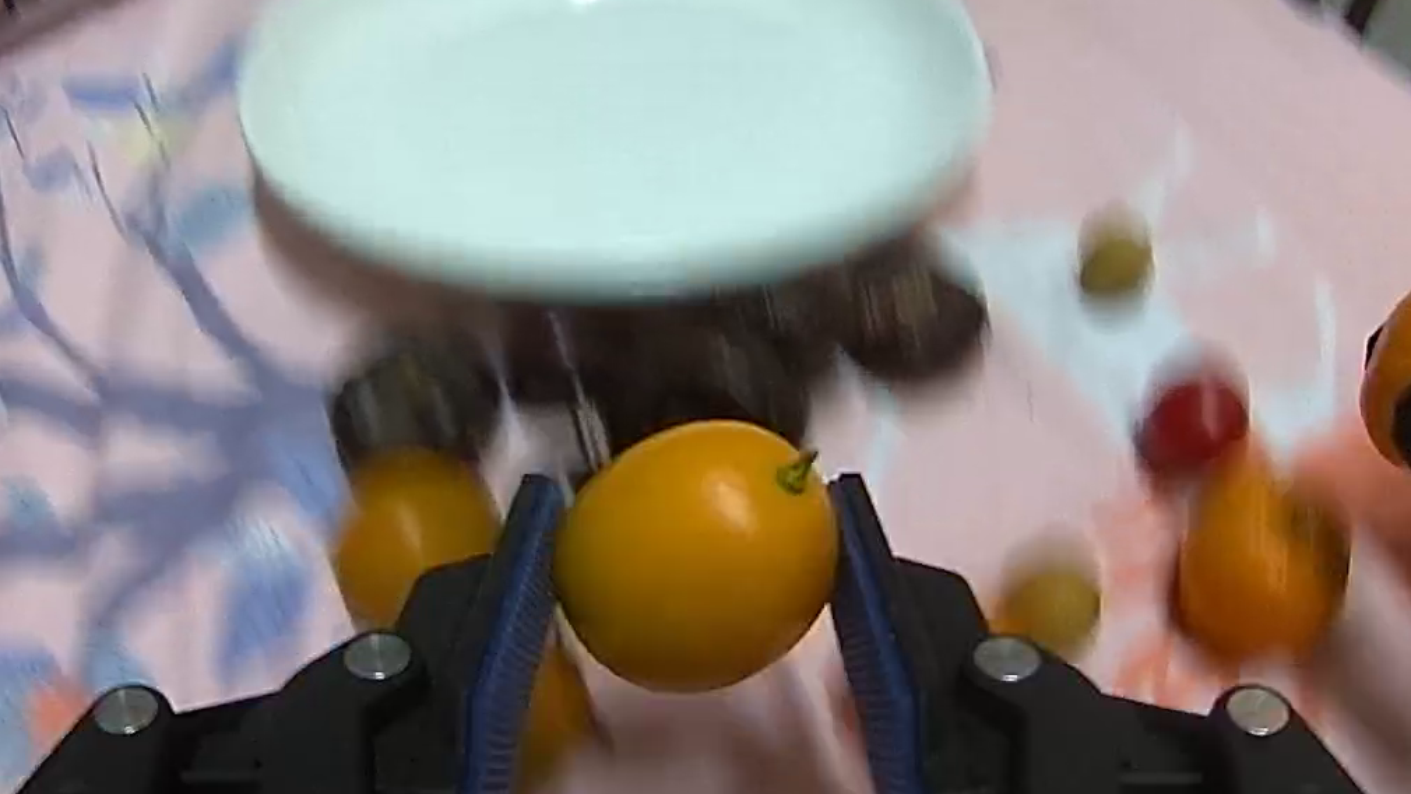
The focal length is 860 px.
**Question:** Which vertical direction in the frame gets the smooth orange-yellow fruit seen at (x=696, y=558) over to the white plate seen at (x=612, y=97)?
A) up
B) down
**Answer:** A)

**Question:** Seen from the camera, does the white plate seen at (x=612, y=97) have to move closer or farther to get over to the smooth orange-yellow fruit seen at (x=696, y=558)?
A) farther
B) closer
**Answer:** B)

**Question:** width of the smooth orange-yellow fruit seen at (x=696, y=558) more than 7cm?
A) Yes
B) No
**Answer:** B)

